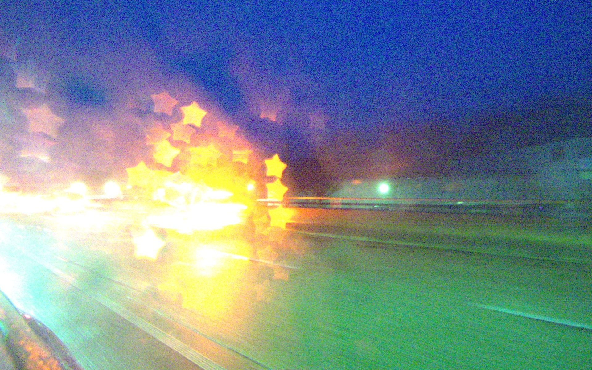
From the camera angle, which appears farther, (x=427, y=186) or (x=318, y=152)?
(x=427, y=186)

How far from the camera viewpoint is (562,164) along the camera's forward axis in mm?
50389

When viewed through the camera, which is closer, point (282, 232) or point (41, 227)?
point (282, 232)

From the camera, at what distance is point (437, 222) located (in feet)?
24.2

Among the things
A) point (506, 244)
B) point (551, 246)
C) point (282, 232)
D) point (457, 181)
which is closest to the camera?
point (551, 246)

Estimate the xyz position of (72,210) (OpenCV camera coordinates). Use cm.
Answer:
(-1395, 161, 1961)

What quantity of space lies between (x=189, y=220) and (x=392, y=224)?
6.01m

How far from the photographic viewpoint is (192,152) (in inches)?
815

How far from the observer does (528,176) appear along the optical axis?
57743 millimetres

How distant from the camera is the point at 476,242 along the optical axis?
22.4 feet

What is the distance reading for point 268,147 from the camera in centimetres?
2483

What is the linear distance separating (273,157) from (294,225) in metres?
17.1

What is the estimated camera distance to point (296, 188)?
48.3 meters

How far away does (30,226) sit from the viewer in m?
14.1

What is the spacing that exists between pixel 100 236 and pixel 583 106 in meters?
16.9

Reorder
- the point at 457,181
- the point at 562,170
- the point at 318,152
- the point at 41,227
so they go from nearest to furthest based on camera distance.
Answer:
the point at 41,227
the point at 318,152
the point at 562,170
the point at 457,181

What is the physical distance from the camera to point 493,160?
7653cm

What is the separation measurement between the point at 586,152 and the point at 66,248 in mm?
64074

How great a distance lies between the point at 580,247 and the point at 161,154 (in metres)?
19.2

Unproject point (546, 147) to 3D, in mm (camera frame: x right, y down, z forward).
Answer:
(45224, -6304, 54450)

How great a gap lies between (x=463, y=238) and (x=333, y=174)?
37.7m

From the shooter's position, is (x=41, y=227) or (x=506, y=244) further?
(x=41, y=227)

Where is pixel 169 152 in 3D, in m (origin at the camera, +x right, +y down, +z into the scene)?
(-7.28, -1.83, 18.34)
